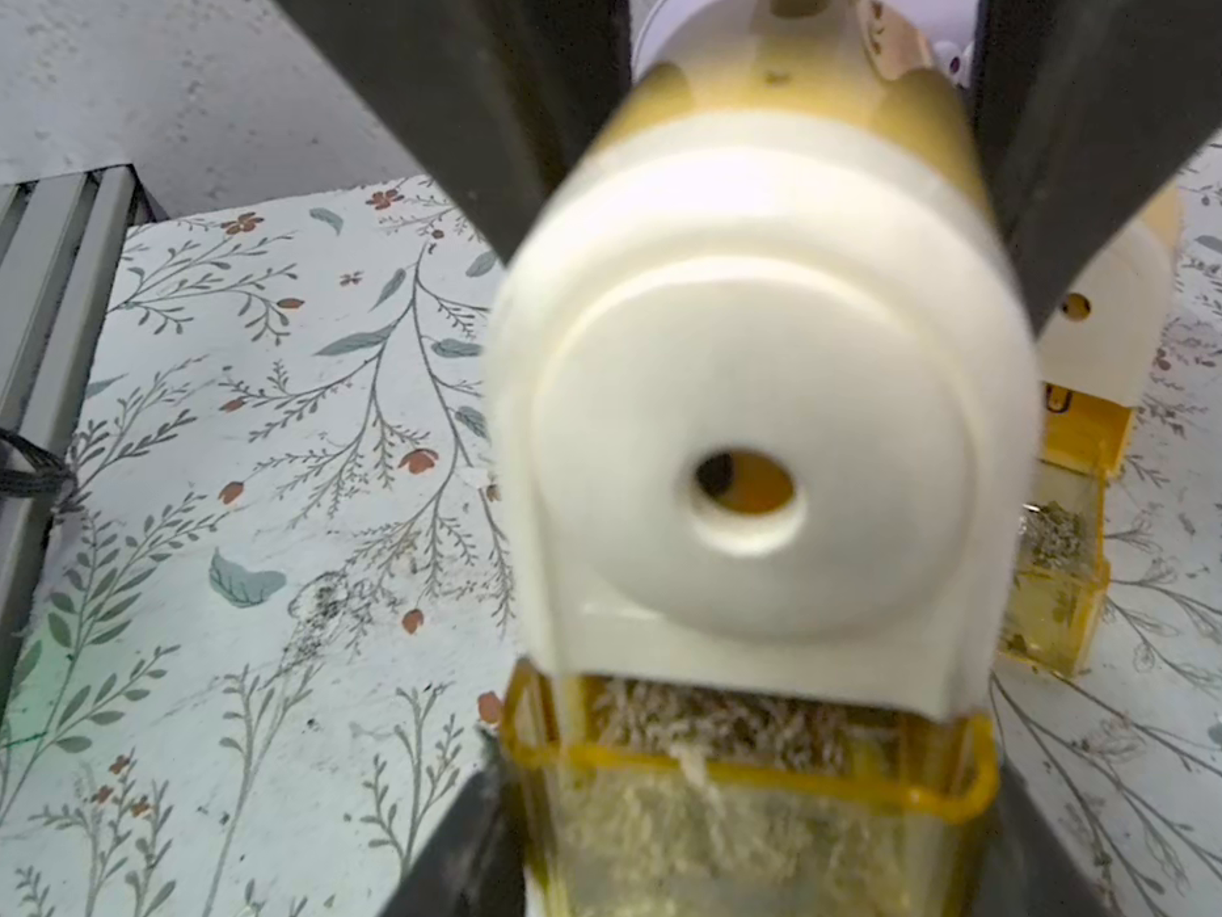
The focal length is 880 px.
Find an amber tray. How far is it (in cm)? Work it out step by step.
Pixel: (750, 853)
Edge pixels: (519, 800), (980, 852)
Size in pixels = sqrt((980 - 519)^2 + (852 - 800)^2) = 464 px
Actual size ≈ 4.7 cm
Distance from the camera = focal length * actual size / size in pixels = 880 * 4.7 / 464 = 8.9 cm
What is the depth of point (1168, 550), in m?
0.262
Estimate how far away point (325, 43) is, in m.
0.076
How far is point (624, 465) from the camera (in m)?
0.068
